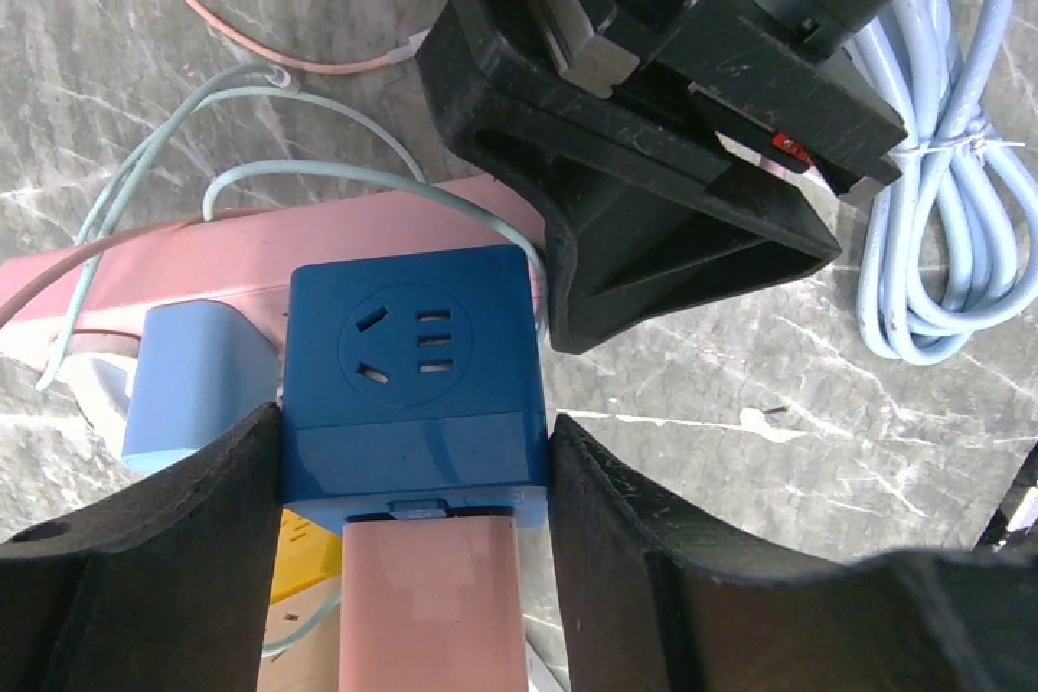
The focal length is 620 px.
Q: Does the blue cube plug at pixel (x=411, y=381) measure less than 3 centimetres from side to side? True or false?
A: false
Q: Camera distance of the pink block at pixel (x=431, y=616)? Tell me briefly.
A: About 13.2 centimetres from the camera.
